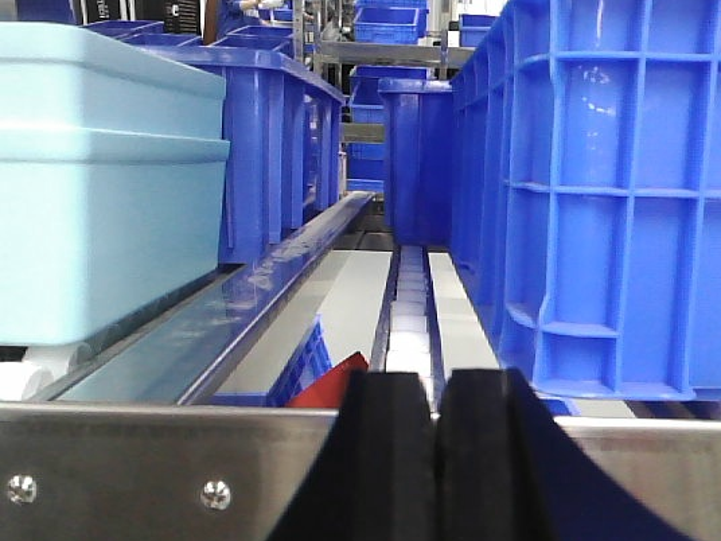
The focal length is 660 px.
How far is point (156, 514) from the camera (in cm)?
20.3
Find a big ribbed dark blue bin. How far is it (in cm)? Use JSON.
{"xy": [659, 176], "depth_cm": 26.9}
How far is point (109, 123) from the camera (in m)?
0.329
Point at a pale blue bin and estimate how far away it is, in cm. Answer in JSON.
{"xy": [101, 191], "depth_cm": 32.5}
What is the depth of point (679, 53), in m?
0.260
